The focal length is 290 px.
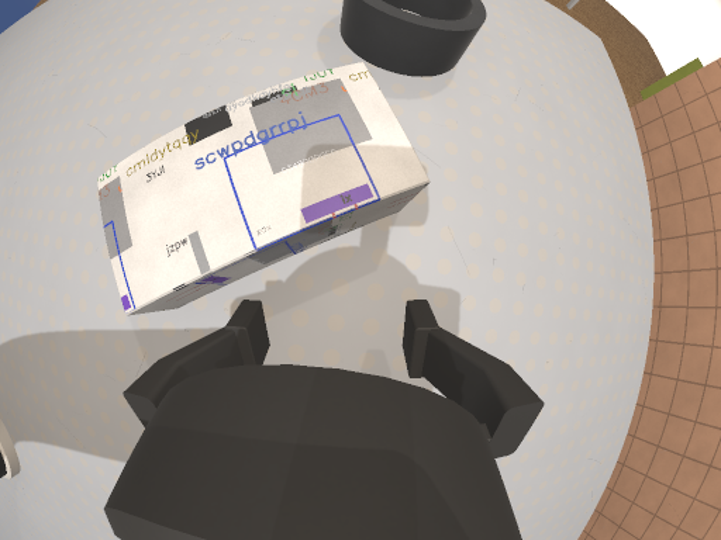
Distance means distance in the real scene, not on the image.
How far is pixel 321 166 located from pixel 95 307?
0.561 ft

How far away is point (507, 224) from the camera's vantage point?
0.558ft

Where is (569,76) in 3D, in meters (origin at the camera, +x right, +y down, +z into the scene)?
(0.217, -0.200, 0.196)

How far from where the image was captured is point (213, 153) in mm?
99

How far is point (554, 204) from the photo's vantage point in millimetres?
178

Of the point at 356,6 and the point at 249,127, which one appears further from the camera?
the point at 356,6

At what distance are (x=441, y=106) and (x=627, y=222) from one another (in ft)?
0.703

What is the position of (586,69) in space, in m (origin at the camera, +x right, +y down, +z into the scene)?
(0.262, -0.233, 0.205)

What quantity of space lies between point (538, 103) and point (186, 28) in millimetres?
301

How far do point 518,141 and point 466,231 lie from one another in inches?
3.52

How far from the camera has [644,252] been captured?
0.643 ft

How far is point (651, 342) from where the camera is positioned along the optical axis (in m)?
0.302

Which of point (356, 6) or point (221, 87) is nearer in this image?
point (356, 6)

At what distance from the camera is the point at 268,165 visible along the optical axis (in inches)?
4.01

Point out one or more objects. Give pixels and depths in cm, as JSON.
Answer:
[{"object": "box", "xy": [254, 186], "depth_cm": 10.1}]

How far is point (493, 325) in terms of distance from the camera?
164 millimetres

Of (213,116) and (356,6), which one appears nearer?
(213,116)

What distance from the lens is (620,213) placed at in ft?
0.629
